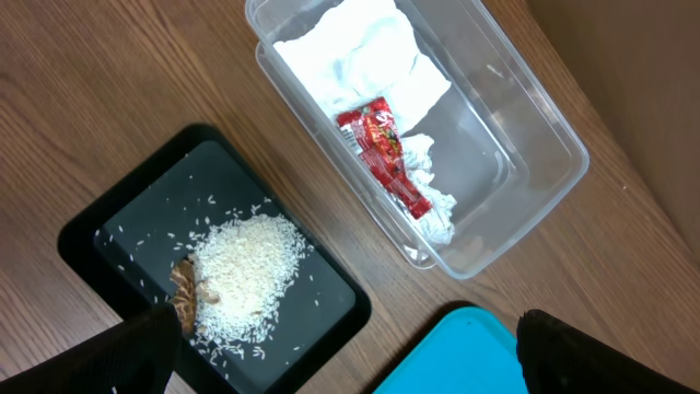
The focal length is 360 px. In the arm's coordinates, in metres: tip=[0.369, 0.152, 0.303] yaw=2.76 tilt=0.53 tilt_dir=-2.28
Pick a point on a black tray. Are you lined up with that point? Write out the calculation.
Black tray: at (195, 170)
Spot straight below the gripper: (300, 239)
Offset right in the image ≈ -0.114 m
Offset up in the image ≈ 0.075 m
Image right, in the arm's axes = (cos(yaw), sin(yaw)) = (cos(2.76), sin(2.76)) = (-0.928, 0.372)
Image up, in the arm's axes = (-sin(yaw), cos(yaw)) = (-0.372, -0.928)
Move = offset right · image right + offset up · image up = -0.114 · (-0.928, 0.372) + 0.075 · (-0.372, -0.928) = (0.078, -0.112) m
Target = tip + move = (0.369, 0.152) + (0.078, -0.112) = (0.447, 0.040) m
Distance to move = √(0.078² + (-0.112)²) = 0.136 m
Lined up (within 0.02 m)? 0.136 ≥ 0.02, so no
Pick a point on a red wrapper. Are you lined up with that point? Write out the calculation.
Red wrapper: at (368, 124)
Spot straight below the gripper: (300, 239)
Offset right in the image ≈ 0.067 m
Offset up in the image ≈ 0.125 m
Image right, in the arm's axes = (cos(yaw), sin(yaw)) = (cos(2.76), sin(2.76)) = (-0.928, 0.372)
Image up, in the arm's axes = (-sin(yaw), cos(yaw)) = (-0.372, -0.928)
Move = offset right · image right + offset up · image up = 0.067 · (-0.928, 0.372) + 0.125 · (-0.372, -0.928) = (-0.109, -0.091) m
Target = tip + move = (0.369, 0.152) + (-0.109, -0.091) = (0.260, 0.061) m
Distance to move = √((-0.109)² + (-0.091)²) = 0.142 m
Lined up (within 0.02 m)? 0.142 ≥ 0.02, so no
